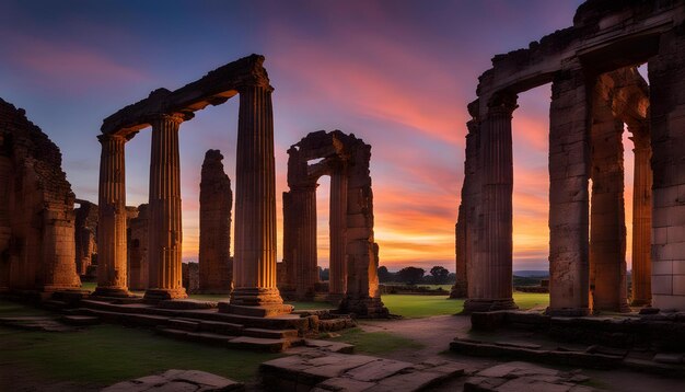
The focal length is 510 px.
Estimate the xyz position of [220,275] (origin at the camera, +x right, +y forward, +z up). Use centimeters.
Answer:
(-770, 3203, -501)

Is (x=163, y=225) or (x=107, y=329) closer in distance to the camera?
(x=107, y=329)

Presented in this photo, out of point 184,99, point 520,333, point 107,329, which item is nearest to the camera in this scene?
point 520,333

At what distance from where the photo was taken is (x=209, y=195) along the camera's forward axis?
32656 mm

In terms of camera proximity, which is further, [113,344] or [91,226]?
[91,226]

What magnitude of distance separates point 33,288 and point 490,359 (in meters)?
20.8

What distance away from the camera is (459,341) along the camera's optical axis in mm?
12156

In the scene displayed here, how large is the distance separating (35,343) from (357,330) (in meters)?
8.71

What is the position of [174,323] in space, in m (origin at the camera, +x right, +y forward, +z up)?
(-4.93, 14.91, -3.75)

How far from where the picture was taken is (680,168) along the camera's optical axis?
38.9 ft

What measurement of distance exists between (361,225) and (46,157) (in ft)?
52.7

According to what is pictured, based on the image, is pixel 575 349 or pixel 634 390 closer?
pixel 634 390

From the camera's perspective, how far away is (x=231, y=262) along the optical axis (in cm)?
3350

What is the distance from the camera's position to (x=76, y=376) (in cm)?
922

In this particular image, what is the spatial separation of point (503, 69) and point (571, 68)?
276 cm

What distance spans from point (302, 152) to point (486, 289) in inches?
527

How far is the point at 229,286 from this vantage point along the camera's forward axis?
3222 centimetres

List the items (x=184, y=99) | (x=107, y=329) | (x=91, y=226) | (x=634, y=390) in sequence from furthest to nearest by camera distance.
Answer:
1. (x=91, y=226)
2. (x=184, y=99)
3. (x=107, y=329)
4. (x=634, y=390)

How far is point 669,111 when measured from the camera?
12.2 m

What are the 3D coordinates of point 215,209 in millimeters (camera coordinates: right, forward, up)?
(-8150, 32438, -874)

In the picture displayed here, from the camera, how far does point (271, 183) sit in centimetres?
1630

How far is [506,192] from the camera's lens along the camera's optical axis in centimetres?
1722

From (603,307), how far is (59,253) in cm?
2245
